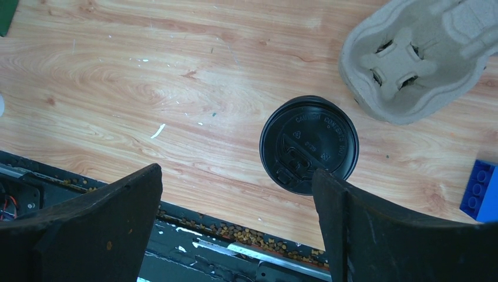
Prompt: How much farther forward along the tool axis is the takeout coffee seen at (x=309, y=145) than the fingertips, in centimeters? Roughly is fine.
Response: 5 cm.

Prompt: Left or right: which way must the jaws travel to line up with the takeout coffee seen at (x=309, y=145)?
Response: Right.

